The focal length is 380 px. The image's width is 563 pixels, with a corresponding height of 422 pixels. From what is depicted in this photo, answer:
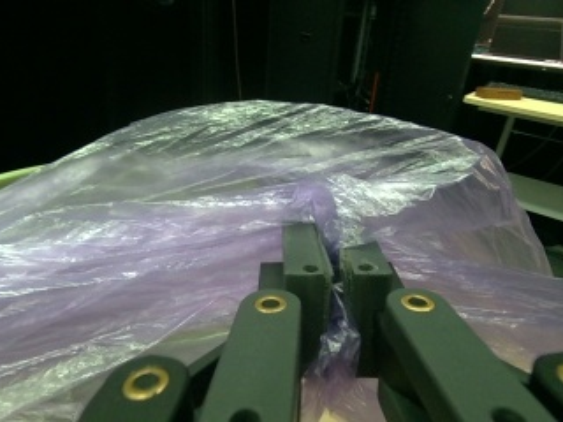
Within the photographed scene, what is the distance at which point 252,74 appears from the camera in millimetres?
1618

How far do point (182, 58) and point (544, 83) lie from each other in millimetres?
1416

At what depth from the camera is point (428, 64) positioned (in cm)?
159.6

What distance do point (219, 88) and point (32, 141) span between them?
68.9 cm

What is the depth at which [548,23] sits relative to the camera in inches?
56.11

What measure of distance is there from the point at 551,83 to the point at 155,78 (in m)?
1.53

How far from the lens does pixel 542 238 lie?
1.85 metres

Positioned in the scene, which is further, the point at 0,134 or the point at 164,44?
the point at 164,44

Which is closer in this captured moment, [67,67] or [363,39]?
[67,67]

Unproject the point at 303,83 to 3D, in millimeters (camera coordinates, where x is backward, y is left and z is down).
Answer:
(-1560, -90, -521)

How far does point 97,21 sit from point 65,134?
0.38 m

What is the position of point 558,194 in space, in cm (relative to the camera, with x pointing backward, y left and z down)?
(-163.3, -120.6, -7.3)

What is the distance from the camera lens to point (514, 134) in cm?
164.8

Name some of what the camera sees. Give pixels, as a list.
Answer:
- bag (182, 218)

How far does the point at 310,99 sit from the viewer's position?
156.2 cm

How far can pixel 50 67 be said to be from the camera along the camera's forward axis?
116.9 cm

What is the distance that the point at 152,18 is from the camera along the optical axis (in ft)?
4.28

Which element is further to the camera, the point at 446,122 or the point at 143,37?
the point at 446,122
